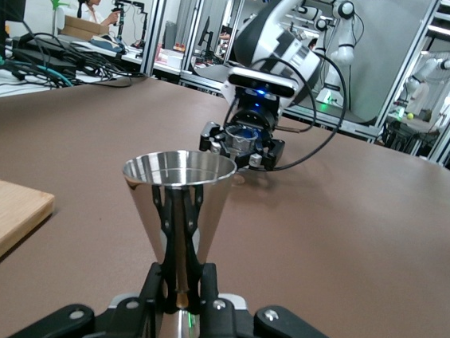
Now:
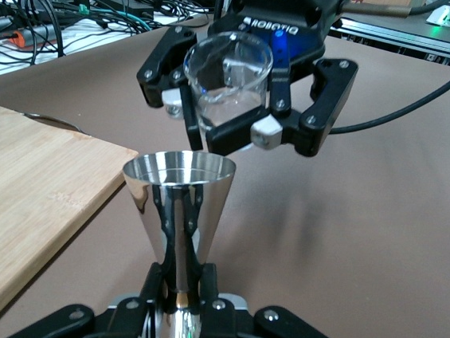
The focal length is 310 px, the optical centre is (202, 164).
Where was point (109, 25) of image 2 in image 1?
[26, 77]
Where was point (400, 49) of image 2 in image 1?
[299, 119]
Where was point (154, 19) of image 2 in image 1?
[77, 77]
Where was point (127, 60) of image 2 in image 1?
[44, 110]
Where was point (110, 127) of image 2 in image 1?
[21, 173]
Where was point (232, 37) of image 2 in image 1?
moved
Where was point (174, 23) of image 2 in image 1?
[96, 82]
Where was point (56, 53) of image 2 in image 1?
out of view
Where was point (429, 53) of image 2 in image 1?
[320, 123]
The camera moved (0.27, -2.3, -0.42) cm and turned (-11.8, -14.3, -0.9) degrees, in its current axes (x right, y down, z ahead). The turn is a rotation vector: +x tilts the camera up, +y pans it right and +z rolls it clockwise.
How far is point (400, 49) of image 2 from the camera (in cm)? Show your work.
In image 1: (299, 119)
Lens distortion: small
With the camera's turn undone = (299, 119) rotated by (11.8, 14.3, 0.9) degrees = (404, 43)
Shift in y = 43 - 49 = -6 px, too small to triangulate
Depth by eye ~ 153.7 cm
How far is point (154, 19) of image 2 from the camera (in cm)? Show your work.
In image 1: (77, 77)
Lens distortion: small
With the camera's turn undone = (77, 77) rotated by (11.8, 14.3, 0.9) degrees = (156, 10)
Shift in y = 10 - 19 = -9 px, too small to triangulate
Depth by eye ~ 92.3 cm
